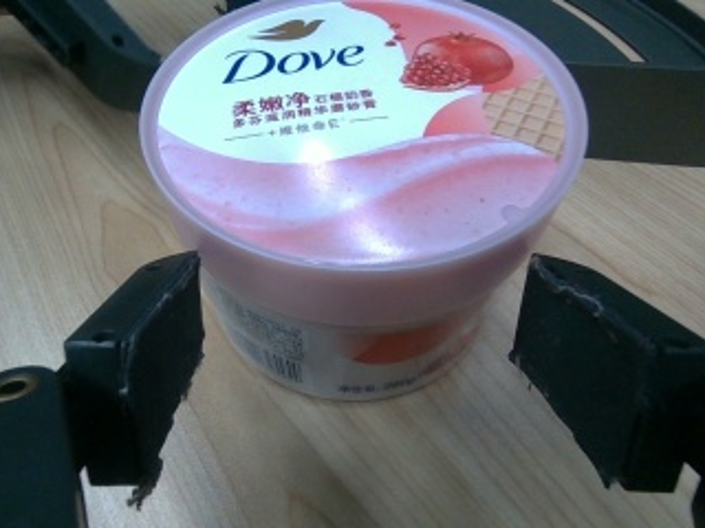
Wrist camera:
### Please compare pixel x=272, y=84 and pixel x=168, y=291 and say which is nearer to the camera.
Pixel x=168, y=291

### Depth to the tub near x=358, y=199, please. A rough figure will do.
About 9 cm

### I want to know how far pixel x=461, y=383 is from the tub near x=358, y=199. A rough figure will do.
About 8 cm

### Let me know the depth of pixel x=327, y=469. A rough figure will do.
About 13 cm

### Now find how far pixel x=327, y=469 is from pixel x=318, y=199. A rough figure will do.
About 8 cm

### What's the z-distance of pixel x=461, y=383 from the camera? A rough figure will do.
About 14 cm

